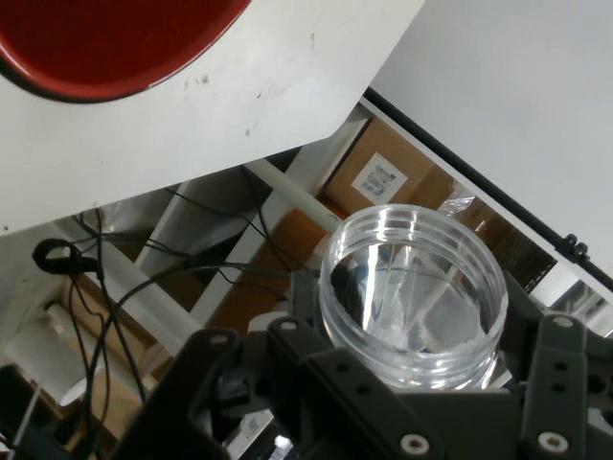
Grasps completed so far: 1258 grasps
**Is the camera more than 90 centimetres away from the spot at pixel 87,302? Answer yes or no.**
Yes

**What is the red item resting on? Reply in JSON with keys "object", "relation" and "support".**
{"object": "red item", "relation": "on", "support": "white tabletop"}

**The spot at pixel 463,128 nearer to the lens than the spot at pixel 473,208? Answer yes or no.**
Yes

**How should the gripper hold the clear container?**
Gently but firmly, keeping it upright

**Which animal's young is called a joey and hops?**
A kangaroo

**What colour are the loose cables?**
The loose cables are black.

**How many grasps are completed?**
1258 grasps

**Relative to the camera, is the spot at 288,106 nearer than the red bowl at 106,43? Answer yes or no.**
No

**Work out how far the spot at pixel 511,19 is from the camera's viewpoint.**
101.3 centimetres from the camera.

